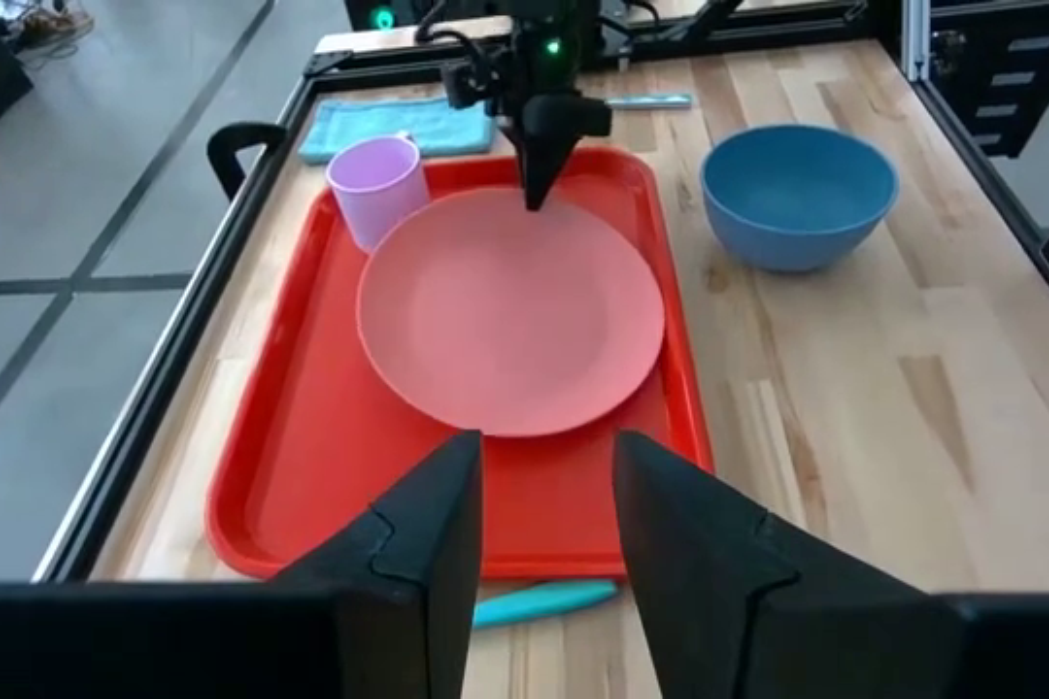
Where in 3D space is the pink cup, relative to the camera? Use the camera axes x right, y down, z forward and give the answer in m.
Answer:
(-0.122, -0.176, 0.624)
